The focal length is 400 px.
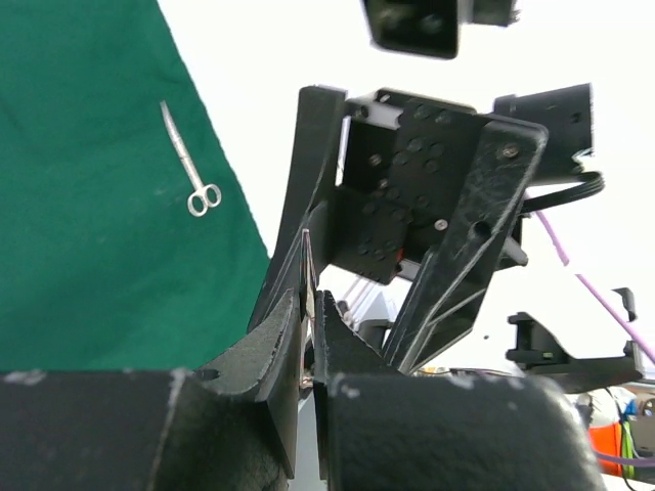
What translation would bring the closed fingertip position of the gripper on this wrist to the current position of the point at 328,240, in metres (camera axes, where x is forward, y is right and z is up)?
(0.072, 0.006, 0.022)

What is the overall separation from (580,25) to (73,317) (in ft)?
2.434

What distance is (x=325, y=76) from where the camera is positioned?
73.3 cm

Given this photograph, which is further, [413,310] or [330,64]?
[330,64]

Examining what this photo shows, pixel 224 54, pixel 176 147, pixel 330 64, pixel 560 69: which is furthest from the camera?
pixel 330 64

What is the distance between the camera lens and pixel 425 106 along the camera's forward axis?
0.178 metres

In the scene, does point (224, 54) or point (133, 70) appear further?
point (224, 54)

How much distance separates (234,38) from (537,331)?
555mm

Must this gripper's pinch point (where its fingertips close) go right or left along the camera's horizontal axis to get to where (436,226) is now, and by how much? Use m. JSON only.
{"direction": "right", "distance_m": 0.058}

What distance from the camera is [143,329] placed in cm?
42.9

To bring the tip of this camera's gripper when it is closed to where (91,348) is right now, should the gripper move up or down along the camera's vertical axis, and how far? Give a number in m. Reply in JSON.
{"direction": "down", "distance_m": 0.077}

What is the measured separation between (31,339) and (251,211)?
0.307 meters

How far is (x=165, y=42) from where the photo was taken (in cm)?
46.8

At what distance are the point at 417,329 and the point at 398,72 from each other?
2.093 ft

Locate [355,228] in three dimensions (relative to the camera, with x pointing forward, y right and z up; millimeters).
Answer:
(217, 16, 12)

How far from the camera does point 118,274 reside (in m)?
0.408

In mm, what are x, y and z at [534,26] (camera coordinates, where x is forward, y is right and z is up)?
(597, 314, 337)

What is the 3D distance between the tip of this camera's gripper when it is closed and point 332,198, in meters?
0.074

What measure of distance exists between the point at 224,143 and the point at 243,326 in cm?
25.0

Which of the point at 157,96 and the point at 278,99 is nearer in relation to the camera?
the point at 157,96

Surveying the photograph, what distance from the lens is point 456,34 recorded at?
0.166 metres

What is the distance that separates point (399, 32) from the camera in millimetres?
176

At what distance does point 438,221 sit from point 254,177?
1.430ft

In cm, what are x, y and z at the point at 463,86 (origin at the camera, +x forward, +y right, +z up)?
(67.5, 23.2, 27.6)

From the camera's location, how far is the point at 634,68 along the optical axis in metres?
0.556

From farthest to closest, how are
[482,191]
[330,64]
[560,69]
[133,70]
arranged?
1. [330,64]
2. [560,69]
3. [133,70]
4. [482,191]

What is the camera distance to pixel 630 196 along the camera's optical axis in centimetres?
57.9
